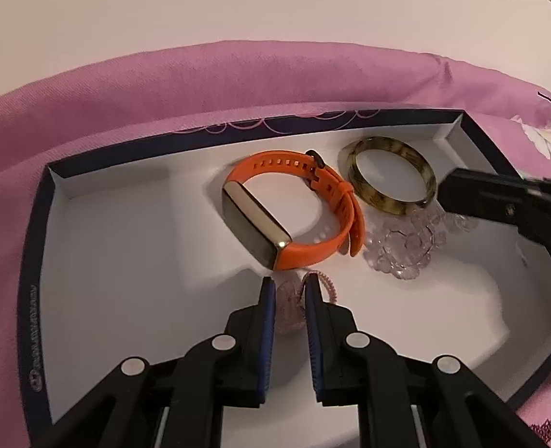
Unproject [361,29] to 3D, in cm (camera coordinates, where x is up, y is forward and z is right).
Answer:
(16.6, 20.7, 7.3)

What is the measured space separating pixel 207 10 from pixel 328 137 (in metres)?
0.129

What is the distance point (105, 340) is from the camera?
11.0 cm

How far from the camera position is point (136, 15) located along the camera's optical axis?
15.5 cm

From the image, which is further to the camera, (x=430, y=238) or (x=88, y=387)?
(x=430, y=238)

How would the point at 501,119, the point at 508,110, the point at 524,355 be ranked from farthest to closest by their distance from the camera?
1. the point at 508,110
2. the point at 501,119
3. the point at 524,355

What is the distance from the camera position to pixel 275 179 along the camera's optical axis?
6.57 inches

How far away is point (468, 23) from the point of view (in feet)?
0.683

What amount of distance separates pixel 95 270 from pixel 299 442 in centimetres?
12.1

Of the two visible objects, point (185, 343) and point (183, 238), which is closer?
point (185, 343)

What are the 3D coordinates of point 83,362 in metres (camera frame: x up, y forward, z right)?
(-0.063, 0.102, -0.086)

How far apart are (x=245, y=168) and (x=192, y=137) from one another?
0.034 meters

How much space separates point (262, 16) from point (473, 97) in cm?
25.1

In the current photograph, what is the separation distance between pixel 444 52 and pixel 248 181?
0.258 m

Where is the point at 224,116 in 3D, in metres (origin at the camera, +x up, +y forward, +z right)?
(0.062, 0.162, -0.030)

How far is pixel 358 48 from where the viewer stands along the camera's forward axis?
8.35 inches

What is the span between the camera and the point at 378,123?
7.14 inches

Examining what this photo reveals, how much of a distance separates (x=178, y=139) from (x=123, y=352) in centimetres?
11.0

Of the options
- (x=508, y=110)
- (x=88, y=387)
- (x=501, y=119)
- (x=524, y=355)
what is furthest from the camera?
(x=508, y=110)

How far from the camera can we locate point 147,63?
176 millimetres

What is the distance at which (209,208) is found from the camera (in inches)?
6.05

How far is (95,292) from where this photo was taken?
0.398 ft

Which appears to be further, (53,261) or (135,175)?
(135,175)
